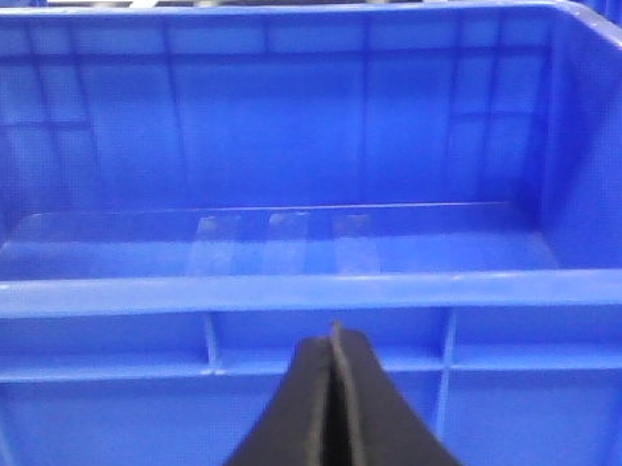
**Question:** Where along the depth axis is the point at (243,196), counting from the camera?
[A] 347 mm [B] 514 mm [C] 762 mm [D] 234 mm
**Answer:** [B] 514 mm

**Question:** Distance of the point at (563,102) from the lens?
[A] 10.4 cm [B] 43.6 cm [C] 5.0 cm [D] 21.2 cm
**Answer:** [B] 43.6 cm

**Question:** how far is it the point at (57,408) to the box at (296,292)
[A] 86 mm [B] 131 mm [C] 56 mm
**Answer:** [A] 86 mm

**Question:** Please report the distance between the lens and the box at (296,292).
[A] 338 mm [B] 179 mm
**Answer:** [B] 179 mm

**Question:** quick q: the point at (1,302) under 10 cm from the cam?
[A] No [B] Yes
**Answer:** [A] No

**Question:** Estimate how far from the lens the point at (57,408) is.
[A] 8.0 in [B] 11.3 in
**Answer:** [A] 8.0 in

